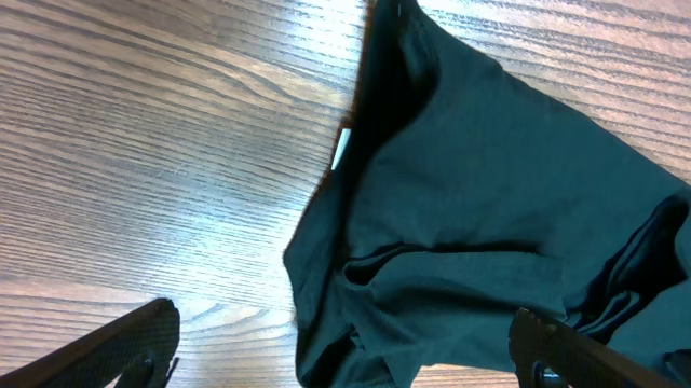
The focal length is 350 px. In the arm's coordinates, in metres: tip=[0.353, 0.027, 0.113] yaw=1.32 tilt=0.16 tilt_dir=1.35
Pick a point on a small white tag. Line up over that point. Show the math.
Small white tag: pixel (343, 136)
Going straight down, the gripper lands at: (311, 162)
Error right in the picture ≈ 0.019 m
Error up in the picture ≈ 0.015 m
Picture right, in the arm's axes = (cos(yaw), sin(yaw)) = (cos(1.32), sin(1.32)) = (0.248, 0.969)
Picture up, in the arm's axes = (-sin(yaw), cos(yaw)) = (-0.969, 0.248)
Move = error right × picture right + error up × picture up = 0.019 × (0.248, 0.969) + 0.015 × (-0.969, 0.248) = (-0.010, 0.022) m
Target = tip + move = (0.353, 0.027) + (-0.010, 0.022) = (0.343, 0.049) m
Distance to move = √((-0.010)² + 0.022²) = 0.024 m
Lined up before moving (within 0.02 m)? 0.024 ≥ 0.02, so no
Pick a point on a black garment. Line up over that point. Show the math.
Black garment: pixel (490, 210)
Going straight down, the gripper lands at: (311, 162)
Error right in the picture ≈ 0.120 m
Error up in the picture ≈ -0.040 m
Picture right, in the arm's axes = (cos(yaw), sin(yaw)) = (cos(1.32), sin(1.32)) = (0.248, 0.969)
Picture up, in the arm's axes = (-sin(yaw), cos(yaw)) = (-0.969, 0.248)
Move = error right × picture right + error up × picture up = 0.120 × (0.248, 0.969) + (-0.040) × (-0.969, 0.248) = (0.069, 0.106) m
Target = tip + move = (0.353, 0.027) + (0.069, 0.106) = (0.422, 0.133) m
Distance to move = √(0.069² + 0.106²) = 0.126 m
Lined up before moving (within 0.02 m)? 0.126 ≥ 0.02, so no
